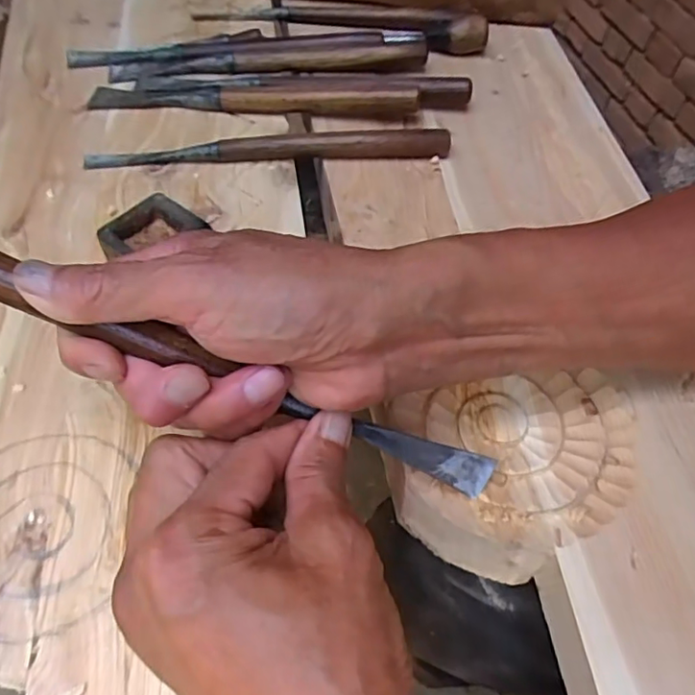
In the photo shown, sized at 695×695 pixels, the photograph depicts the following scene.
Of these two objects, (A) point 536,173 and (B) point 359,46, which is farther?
(B) point 359,46

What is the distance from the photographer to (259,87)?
436mm

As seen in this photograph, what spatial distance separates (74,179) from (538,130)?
1.100 ft

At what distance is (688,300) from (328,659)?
8.04 inches

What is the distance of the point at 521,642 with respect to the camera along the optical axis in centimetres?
30.1

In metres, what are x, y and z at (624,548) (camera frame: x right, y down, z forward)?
(0.120, 0.087, 0.249)

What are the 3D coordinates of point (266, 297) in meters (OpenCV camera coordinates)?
(-0.027, -0.017, 0.193)

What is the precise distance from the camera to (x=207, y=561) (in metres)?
0.170

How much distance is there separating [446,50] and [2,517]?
18.34 inches

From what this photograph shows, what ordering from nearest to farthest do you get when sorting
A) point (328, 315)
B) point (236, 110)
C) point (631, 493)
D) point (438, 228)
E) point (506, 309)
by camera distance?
1. point (328, 315)
2. point (506, 309)
3. point (631, 493)
4. point (438, 228)
5. point (236, 110)

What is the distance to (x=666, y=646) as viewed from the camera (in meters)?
0.226

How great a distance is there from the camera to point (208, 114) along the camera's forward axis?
1.441 feet

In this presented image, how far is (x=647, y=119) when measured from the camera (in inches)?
58.50

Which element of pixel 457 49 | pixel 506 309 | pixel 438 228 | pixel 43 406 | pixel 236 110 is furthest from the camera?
pixel 457 49

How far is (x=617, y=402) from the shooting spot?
0.293 m

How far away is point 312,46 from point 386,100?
4.09 inches

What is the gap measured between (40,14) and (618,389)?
23.19 inches

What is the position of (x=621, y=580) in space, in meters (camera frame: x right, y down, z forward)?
(0.115, 0.097, 0.241)

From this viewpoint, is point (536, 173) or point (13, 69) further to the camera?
point (13, 69)

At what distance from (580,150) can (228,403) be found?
1.111ft

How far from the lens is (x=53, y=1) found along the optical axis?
55.1 cm

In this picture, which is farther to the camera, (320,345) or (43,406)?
(43,406)

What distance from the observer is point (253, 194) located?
38.3 centimetres
